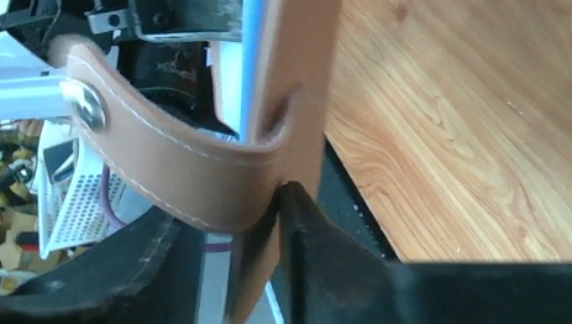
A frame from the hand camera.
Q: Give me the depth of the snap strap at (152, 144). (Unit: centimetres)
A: 11.3 cm
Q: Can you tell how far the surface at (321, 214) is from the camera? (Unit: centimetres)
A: 11.8 cm
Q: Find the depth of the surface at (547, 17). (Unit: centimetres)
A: 28.4 cm
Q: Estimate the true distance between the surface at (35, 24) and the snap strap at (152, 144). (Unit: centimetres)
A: 28.3 cm
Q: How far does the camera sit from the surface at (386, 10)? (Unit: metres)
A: 0.404 m
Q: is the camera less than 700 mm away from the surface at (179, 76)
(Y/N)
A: Y
